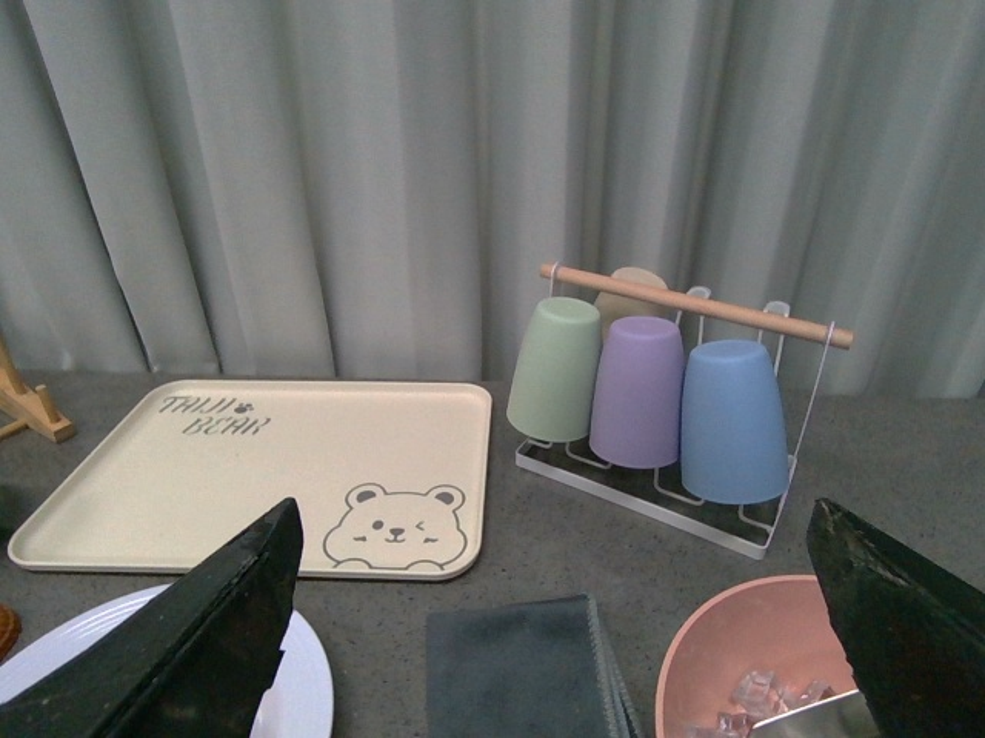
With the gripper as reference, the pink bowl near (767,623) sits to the right.
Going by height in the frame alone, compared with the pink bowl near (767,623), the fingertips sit higher.
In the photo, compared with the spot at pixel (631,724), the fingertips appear higher.
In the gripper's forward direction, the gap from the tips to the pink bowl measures 0.150 m.
